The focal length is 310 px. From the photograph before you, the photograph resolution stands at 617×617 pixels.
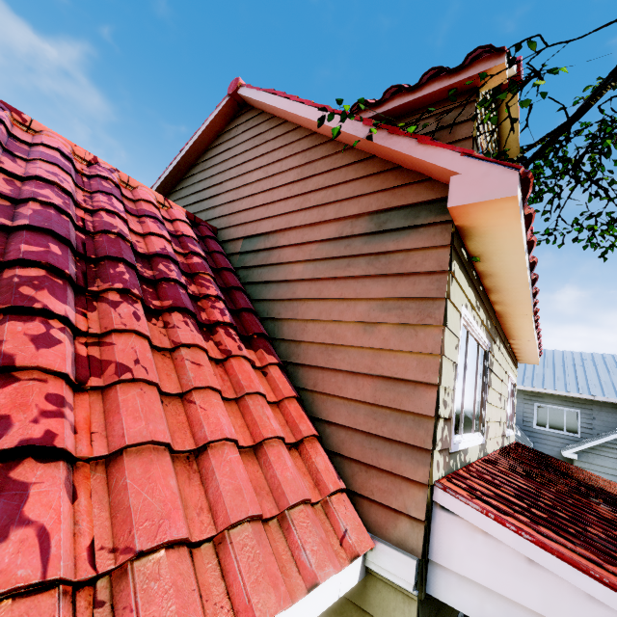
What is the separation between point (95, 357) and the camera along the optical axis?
1.89 meters

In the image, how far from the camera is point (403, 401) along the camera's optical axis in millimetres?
2627

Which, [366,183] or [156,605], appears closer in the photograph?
[156,605]

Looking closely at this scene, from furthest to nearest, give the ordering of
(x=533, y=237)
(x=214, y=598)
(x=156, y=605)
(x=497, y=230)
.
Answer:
1. (x=533, y=237)
2. (x=497, y=230)
3. (x=214, y=598)
4. (x=156, y=605)

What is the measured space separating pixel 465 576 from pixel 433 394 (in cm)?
121

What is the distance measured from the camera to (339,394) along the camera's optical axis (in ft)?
9.82

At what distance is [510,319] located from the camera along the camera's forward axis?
525 centimetres

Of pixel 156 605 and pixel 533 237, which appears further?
pixel 533 237

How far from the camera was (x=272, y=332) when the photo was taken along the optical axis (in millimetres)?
3779

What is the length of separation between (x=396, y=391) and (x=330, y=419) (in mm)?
719

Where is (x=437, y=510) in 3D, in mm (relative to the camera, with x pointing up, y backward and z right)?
(-1511, -2309, 963)

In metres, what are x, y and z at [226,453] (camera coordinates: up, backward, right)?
(-0.92, -1.96, -0.52)

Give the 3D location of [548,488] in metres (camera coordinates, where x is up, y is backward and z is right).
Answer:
(-2.13, -3.66, 2.84)

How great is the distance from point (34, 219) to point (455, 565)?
389 centimetres

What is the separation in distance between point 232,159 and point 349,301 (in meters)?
3.99

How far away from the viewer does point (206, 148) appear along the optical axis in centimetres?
641

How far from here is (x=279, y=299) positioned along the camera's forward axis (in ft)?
12.8

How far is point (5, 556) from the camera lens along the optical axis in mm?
1004

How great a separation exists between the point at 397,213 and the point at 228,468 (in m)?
2.76

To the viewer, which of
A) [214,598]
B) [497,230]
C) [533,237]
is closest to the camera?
[214,598]

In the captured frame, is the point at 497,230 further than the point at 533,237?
No

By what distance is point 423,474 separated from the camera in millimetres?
2379

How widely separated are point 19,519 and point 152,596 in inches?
22.7
